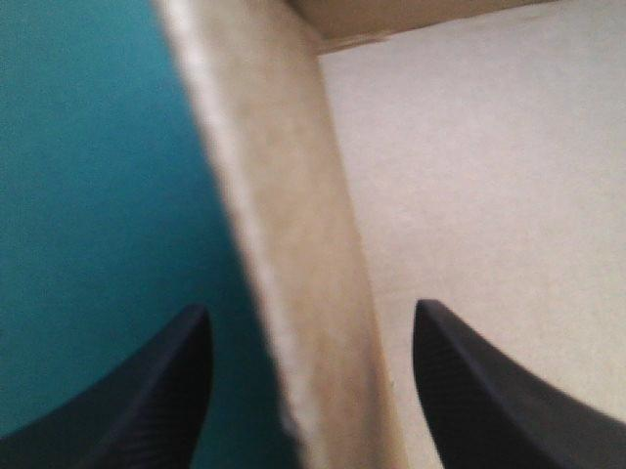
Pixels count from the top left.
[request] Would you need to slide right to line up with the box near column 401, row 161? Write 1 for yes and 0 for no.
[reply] 1
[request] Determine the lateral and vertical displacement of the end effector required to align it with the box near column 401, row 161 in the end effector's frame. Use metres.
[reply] The gripper should go 0.027 metres right and 0.034 metres up.
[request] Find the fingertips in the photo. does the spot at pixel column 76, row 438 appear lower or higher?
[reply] The spot at pixel column 76, row 438 is lower in the photo.
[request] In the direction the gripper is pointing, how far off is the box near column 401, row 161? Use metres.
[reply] Approx. 0.041 metres.
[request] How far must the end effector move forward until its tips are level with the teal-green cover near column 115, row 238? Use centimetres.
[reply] 3.8 centimetres in the pointing direction.
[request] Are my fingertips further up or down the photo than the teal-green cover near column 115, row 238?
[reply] In the photo, the fingertips appear further down.
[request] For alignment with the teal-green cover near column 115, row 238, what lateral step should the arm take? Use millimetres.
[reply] Looks like 62 millimetres left.
